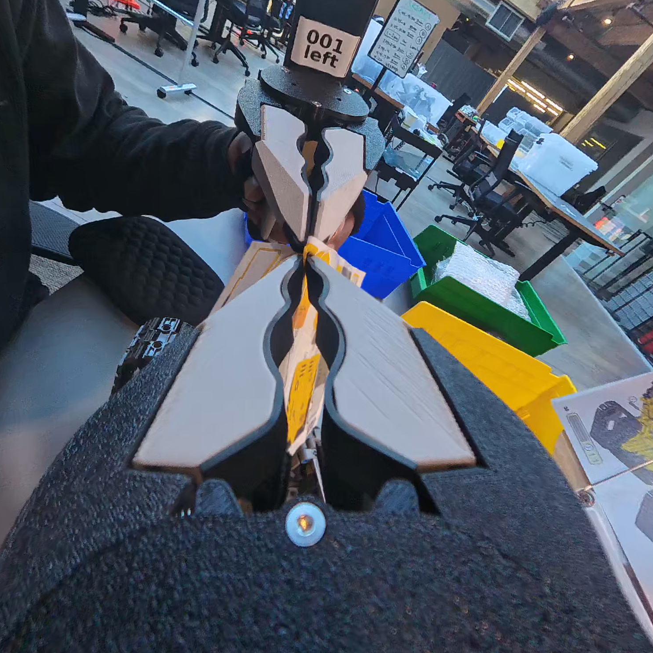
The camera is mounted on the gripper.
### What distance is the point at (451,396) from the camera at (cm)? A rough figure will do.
about 8 centimetres

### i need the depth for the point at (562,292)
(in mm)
about 4323 millimetres

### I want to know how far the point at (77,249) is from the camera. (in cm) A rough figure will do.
about 37 centimetres

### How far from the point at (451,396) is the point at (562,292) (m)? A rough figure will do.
about 5.08 metres

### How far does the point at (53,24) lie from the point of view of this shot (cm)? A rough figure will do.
about 26 centimetres

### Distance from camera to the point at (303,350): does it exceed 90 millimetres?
yes

